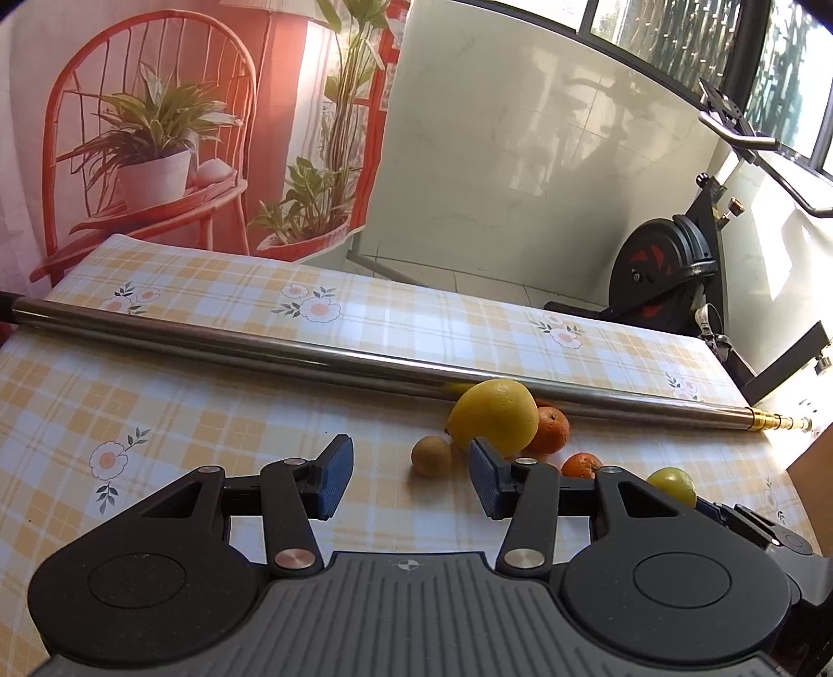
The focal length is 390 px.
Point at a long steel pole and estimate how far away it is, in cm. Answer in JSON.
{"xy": [221, 346], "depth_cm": 27.3}
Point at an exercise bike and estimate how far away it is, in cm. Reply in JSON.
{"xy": [666, 276], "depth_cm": 100.3}
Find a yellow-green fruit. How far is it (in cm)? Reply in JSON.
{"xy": [499, 410], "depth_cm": 24.8}
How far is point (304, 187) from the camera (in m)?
0.85
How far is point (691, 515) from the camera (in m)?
0.06
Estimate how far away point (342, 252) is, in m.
1.16
